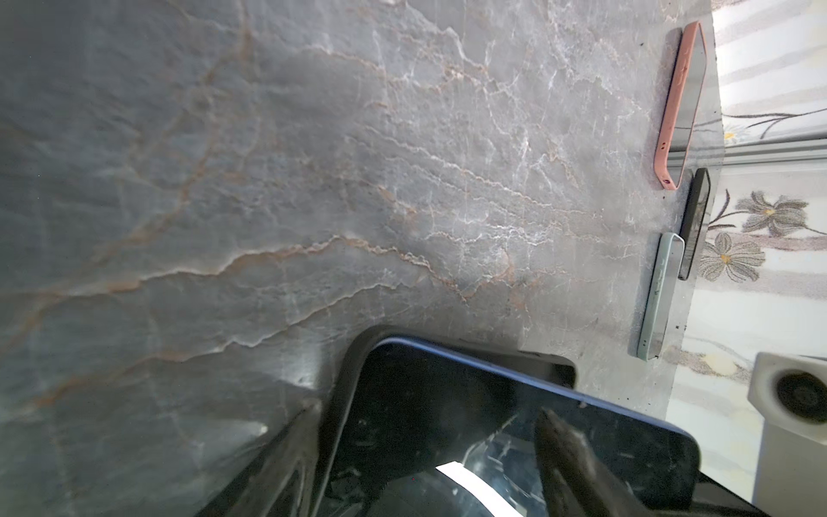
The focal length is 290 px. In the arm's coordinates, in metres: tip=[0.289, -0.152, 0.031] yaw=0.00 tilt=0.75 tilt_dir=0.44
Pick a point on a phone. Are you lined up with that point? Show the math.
Phone: pixel (690, 67)
Where the gripper would land if lowered straight down: (396, 400)
Offset right in the image ≈ 0.362 m
Offset up in the image ≈ 0.192 m
Image right, in the arm's axes = (cos(yaw), sin(yaw)) = (cos(0.00), sin(0.00)) = (1.000, 0.000)
Image up, in the arm's axes = (-sin(yaw), cos(yaw)) = (0.000, 1.000)
Move = offset right × image right + offset up × image up = 0.362 × (1.000, 0.000) + 0.192 × (0.000, 1.000) = (0.362, 0.192) m
Target = tip + move = (0.289, -0.152) + (0.362, 0.192) = (0.651, 0.040) m
Length of the move = √(0.362² + 0.192²) = 0.410 m
Lined up (within 0.02 m)? 0.410 ≥ 0.02, so no
